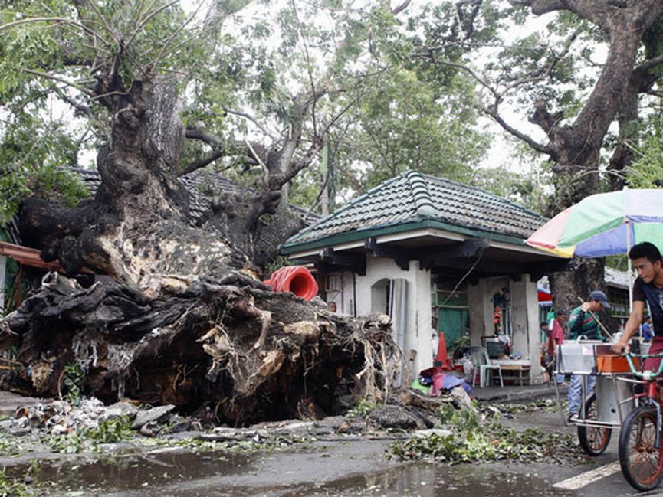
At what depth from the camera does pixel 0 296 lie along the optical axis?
14046 mm

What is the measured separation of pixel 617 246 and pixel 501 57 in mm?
12169

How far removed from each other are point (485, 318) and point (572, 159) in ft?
14.8

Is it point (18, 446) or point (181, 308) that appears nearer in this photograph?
point (18, 446)

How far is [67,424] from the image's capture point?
25.7ft

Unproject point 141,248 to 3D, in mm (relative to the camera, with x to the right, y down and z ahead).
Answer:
(-3415, 0, 11898)

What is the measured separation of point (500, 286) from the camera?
47.2 feet

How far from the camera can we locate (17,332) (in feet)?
28.7

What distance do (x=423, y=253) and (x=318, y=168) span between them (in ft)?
48.9

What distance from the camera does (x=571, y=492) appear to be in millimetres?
4987

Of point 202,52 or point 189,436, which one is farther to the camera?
point 202,52

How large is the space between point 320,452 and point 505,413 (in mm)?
4186

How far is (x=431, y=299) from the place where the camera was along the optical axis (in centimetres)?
1401

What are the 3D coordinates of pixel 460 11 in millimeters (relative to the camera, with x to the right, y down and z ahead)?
(3551, -6566, 18554)

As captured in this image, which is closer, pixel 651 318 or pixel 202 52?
pixel 651 318

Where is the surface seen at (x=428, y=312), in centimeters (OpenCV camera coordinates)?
(167, 111, 1160)

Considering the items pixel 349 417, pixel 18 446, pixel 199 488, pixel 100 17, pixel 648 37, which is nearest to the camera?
pixel 199 488

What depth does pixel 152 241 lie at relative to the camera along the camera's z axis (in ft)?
38.9

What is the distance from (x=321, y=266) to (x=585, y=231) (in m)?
6.78

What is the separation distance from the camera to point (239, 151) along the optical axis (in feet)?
54.8

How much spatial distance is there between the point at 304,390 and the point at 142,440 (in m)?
3.03

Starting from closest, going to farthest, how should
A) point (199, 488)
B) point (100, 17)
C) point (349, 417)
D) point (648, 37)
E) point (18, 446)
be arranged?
point (199, 488) → point (18, 446) → point (349, 417) → point (100, 17) → point (648, 37)

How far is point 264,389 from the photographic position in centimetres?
917
